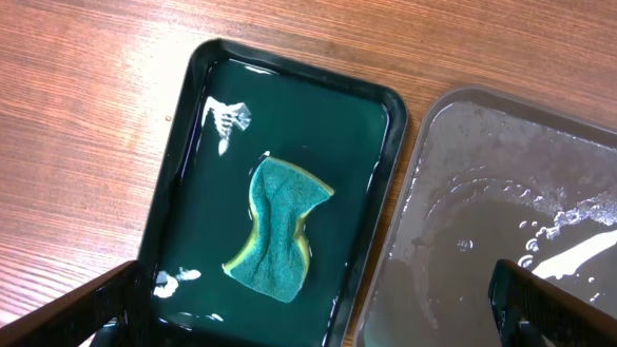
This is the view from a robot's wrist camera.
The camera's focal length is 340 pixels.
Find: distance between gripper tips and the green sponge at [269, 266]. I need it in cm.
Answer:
21.6 cm
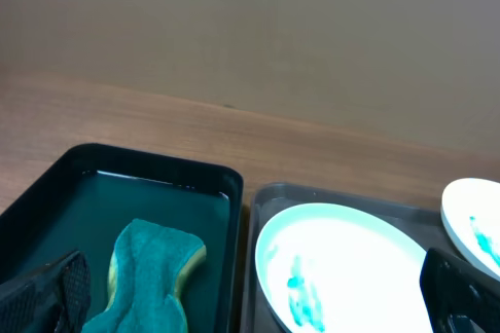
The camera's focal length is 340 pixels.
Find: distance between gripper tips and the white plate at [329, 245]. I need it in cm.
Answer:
28.4 cm
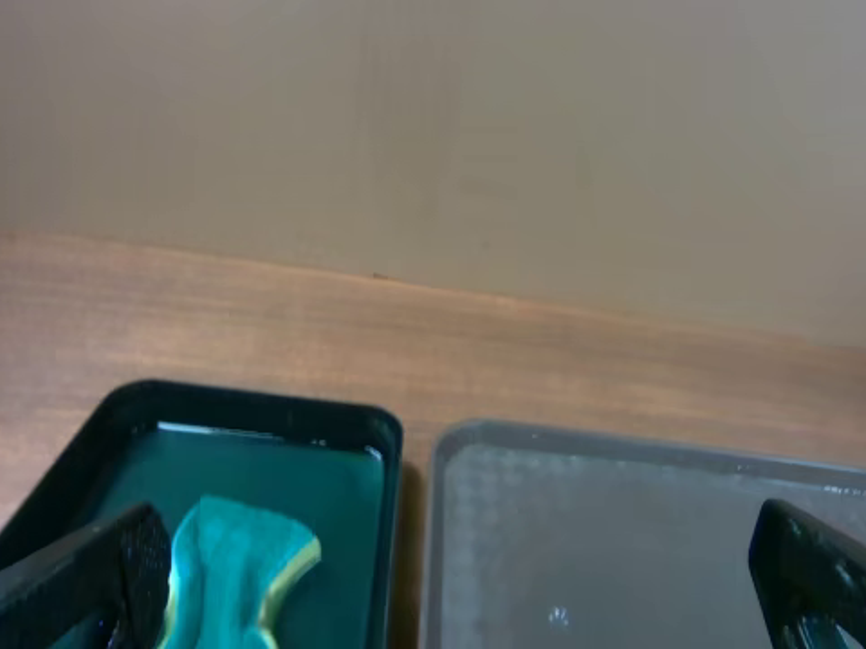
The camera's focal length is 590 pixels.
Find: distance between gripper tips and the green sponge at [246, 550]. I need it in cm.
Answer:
24.4 cm
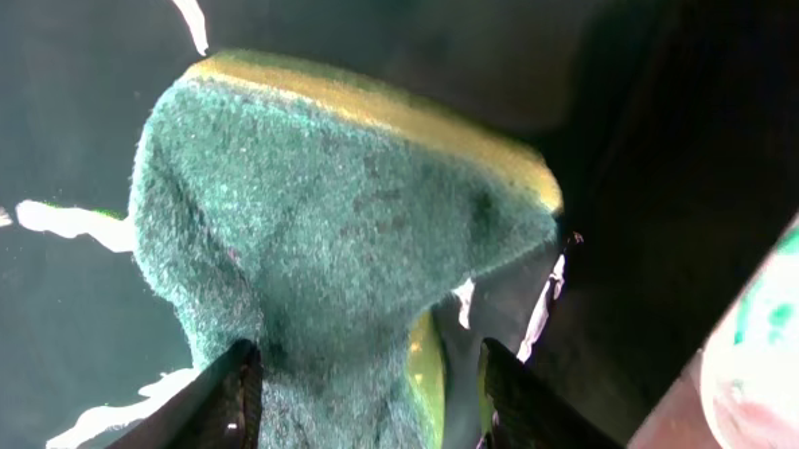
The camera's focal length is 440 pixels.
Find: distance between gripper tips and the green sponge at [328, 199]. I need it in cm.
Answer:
3.7 cm
